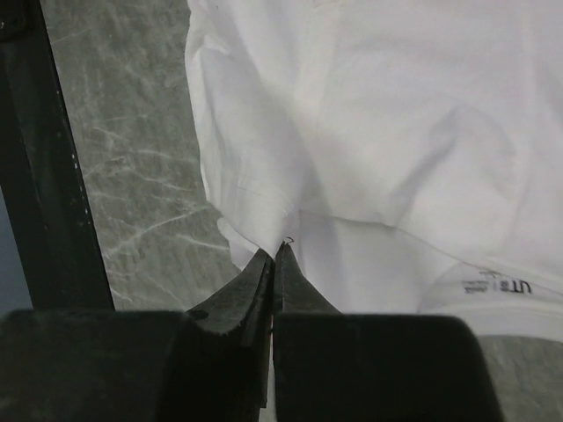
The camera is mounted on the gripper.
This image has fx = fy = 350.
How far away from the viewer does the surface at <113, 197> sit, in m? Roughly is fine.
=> 0.38
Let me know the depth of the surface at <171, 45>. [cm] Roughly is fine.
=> 34
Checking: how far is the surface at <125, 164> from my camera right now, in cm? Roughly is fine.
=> 37
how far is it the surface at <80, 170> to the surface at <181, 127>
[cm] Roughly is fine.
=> 14
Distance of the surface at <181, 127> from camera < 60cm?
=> yes
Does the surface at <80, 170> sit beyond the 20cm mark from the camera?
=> yes
